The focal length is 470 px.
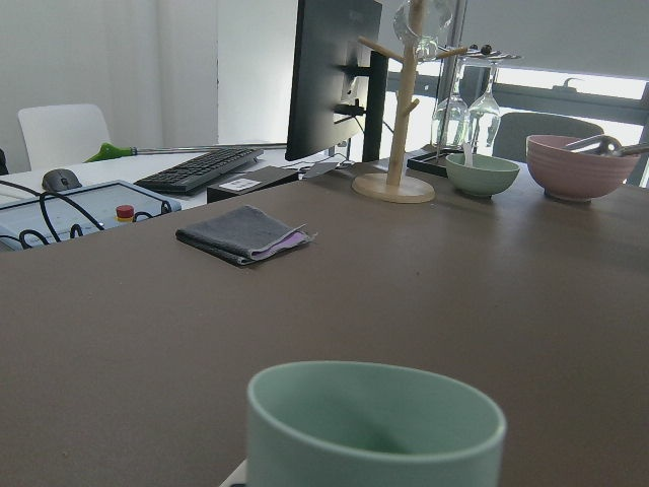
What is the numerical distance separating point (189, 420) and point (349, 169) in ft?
2.390

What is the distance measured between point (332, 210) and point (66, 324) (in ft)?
1.372

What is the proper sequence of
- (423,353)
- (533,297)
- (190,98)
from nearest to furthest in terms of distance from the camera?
1. (423,353)
2. (533,297)
3. (190,98)

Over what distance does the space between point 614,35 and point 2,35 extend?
2.609 meters

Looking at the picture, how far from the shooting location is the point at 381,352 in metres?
0.397

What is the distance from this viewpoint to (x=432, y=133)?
1.096m

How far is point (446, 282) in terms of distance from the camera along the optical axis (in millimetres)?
528

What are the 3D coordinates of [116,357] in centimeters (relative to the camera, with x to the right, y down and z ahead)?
(-16.1, 8.6, 36.4)

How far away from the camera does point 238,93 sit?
90.41 inches

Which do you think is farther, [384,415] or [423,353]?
[423,353]

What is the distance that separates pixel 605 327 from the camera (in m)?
0.464

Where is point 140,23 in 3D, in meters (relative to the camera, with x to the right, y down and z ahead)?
(-0.883, -1.064, 2.250)

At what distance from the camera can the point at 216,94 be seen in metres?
2.199

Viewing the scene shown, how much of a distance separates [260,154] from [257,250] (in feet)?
3.068

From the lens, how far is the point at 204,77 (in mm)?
2214

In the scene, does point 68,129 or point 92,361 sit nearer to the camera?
point 92,361

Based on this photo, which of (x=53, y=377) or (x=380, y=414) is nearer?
(x=380, y=414)

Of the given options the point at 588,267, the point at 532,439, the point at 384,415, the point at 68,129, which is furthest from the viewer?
the point at 68,129

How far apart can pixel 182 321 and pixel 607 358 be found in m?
0.377

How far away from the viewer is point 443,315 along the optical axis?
46.3cm

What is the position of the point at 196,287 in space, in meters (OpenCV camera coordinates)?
(-0.130, 0.041, 0.474)

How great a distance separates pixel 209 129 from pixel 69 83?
722 mm

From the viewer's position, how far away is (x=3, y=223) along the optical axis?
0.768m
